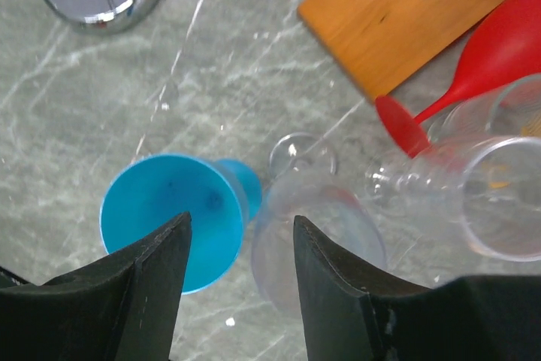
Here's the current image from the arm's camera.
**What advance is still needed to bring the fingertips level with the orange board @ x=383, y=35 (cm)?**
21.7 centimetres

**I'm aiming for the orange board: left or right from here?**
right

